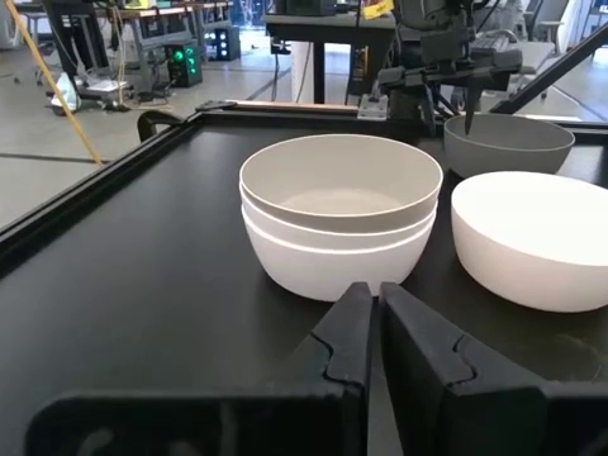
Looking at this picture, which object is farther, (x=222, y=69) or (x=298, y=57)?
(x=222, y=69)

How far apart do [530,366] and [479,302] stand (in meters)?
0.066

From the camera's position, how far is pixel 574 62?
593 mm

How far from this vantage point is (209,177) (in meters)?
0.531

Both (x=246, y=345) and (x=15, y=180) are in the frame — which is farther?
(x=15, y=180)

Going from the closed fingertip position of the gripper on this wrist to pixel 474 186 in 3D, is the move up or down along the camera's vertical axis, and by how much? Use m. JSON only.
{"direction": "up", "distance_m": 0.058}

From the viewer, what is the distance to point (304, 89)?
6.037 ft

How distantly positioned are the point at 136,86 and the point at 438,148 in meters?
4.682

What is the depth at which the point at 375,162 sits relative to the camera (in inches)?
14.98

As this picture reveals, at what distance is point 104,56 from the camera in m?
4.254

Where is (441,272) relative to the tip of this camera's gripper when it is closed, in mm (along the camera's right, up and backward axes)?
(99, -19, -235)

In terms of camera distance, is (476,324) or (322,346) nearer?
(322,346)

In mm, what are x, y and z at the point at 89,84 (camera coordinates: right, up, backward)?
(-2122, 1428, -4244)

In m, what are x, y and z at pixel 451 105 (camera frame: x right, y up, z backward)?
(0.256, 0.212, -0.693)

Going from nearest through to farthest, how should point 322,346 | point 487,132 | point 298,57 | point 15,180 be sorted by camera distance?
point 322,346 < point 487,132 < point 298,57 < point 15,180

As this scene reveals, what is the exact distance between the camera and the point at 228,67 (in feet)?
17.887

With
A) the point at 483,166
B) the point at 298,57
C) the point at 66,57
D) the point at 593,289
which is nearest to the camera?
the point at 593,289

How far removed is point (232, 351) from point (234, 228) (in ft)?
0.543

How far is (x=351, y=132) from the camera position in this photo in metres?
0.692

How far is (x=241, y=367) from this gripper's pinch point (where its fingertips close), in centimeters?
18.3

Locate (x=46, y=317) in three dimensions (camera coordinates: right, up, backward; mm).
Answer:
(-190, -66, -317)

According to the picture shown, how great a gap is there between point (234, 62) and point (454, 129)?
5488 millimetres

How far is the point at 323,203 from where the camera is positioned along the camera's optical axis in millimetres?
390

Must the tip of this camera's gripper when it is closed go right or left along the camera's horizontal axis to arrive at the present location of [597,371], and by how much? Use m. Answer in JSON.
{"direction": "right", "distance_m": 0.170}

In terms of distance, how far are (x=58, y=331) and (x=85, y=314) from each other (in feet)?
0.066

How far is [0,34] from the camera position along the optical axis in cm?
534.1

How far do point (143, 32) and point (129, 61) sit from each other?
345 mm
